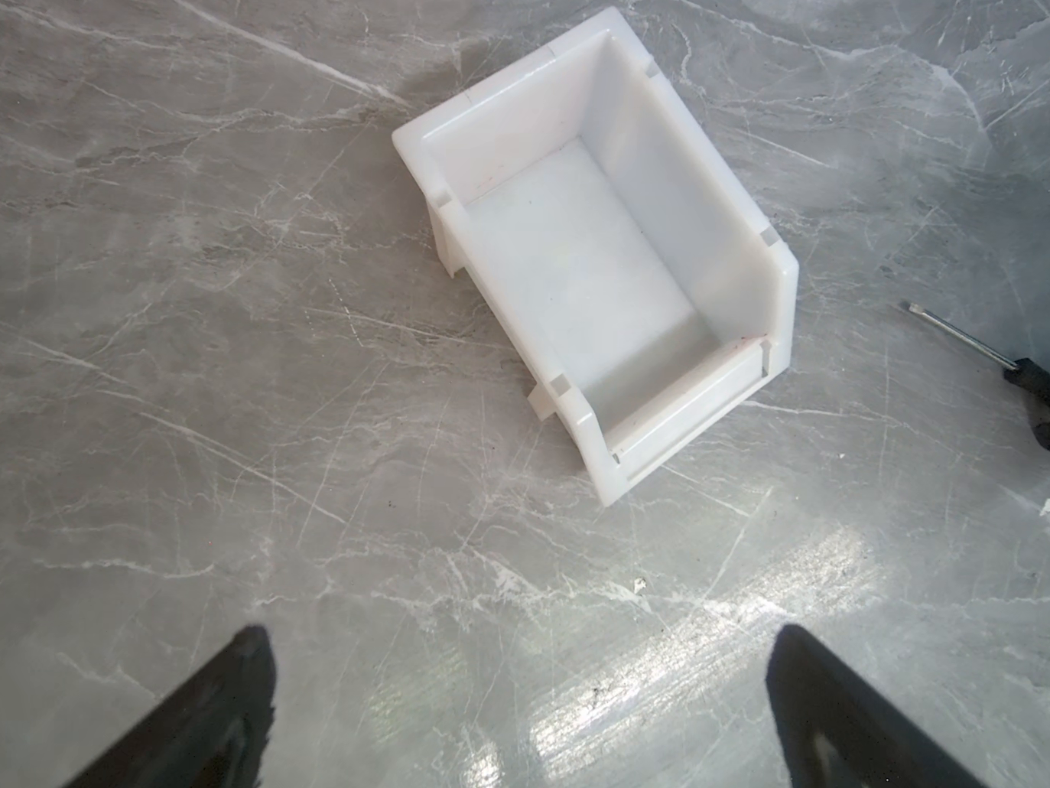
What's the white bin's width?
12.0 centimeters.
what depth is the white bin at
30.1 centimeters.
